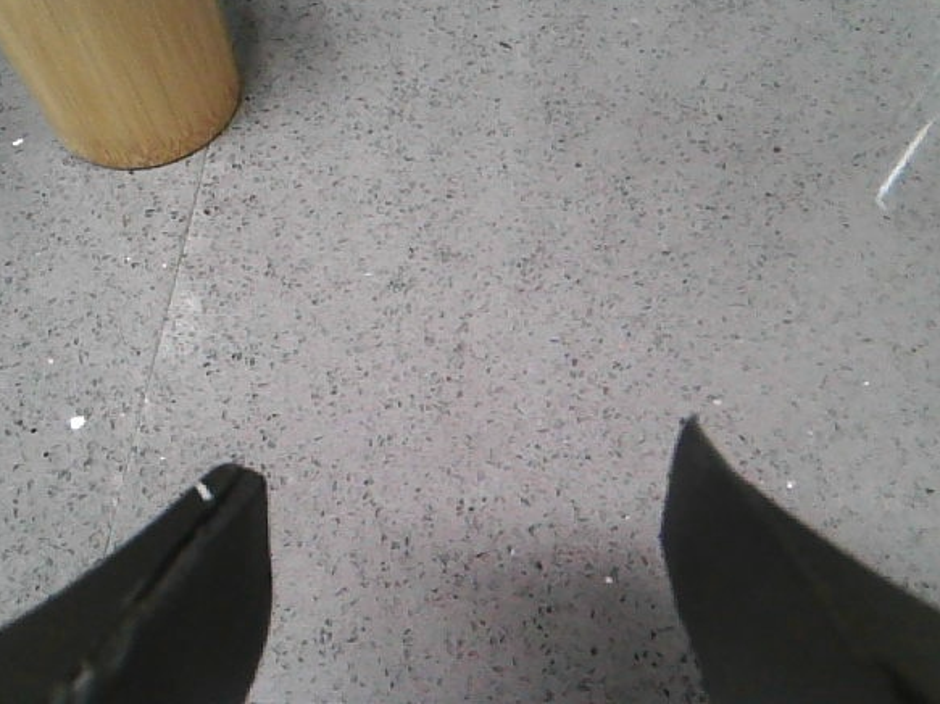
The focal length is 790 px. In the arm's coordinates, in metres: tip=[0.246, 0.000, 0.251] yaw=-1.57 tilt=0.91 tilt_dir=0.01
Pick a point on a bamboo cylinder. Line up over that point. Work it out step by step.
Bamboo cylinder: at (105, 18)
Spot straight below the gripper: (476, 653)
Offset right in the image: about -0.115 m
Offset up in the image: about 0.184 m
Image right, in the arm's axes = (cos(yaw), sin(yaw)) = (cos(-1.57), sin(-1.57)) = (0.001, -1.000)
Image up, in the arm's axes = (-sin(yaw), cos(yaw)) = (1.000, 0.001)
Move = offset right * image right + offset up * image up = -0.115 * (0.001, -1.000) + 0.184 * (1.000, 0.001) = (0.184, 0.115) m
Goal = tip + move = (0.246, 0.000) + (0.184, 0.115) = (0.430, 0.115) m
Length of the move = sqrt(0.184^2 + 0.115^2) = 0.217 m
Lined up to begin with (within 0.02 m)? 0.217 >= 0.02, so no
